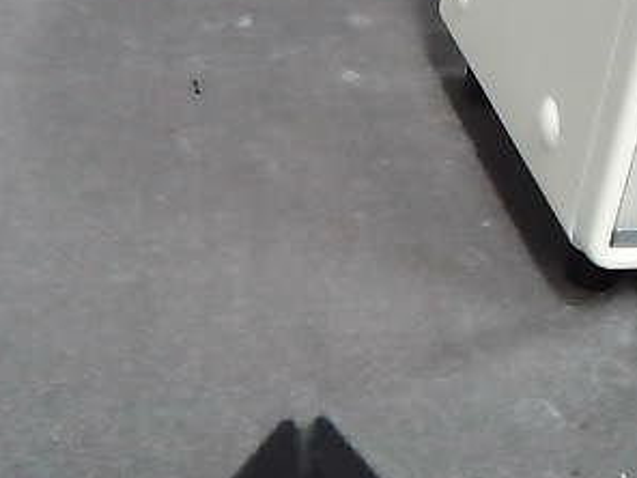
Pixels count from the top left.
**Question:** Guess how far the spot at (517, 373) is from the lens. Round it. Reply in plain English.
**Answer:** Seen from the camera, the spot at (517, 373) lies at a depth of 0.32 meters.

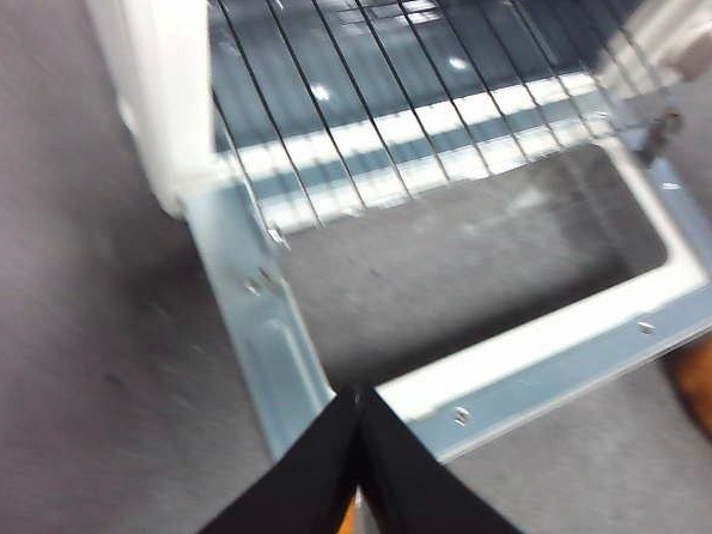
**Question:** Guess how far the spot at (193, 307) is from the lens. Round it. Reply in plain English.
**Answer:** Seen from the camera, the spot at (193, 307) lies at a depth of 0.29 meters.

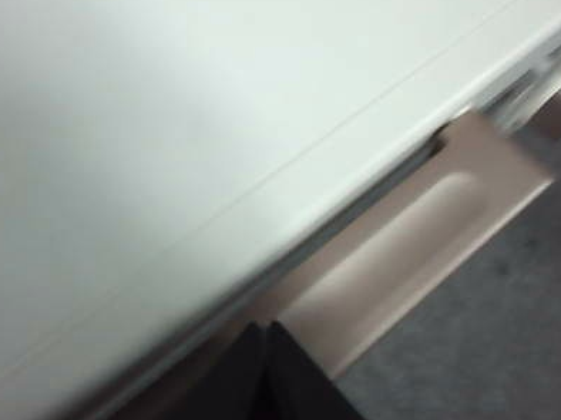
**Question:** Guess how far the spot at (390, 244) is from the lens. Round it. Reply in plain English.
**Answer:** Seen from the camera, the spot at (390, 244) lies at a depth of 0.15 meters.

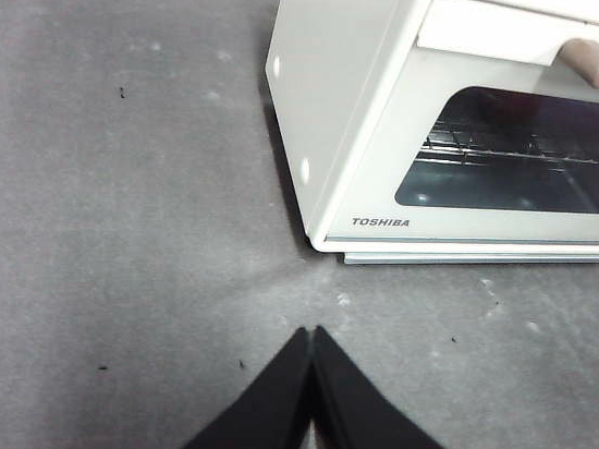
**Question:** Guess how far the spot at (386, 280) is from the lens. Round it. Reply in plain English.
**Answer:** Seen from the camera, the spot at (386, 280) lies at a depth of 0.36 meters.

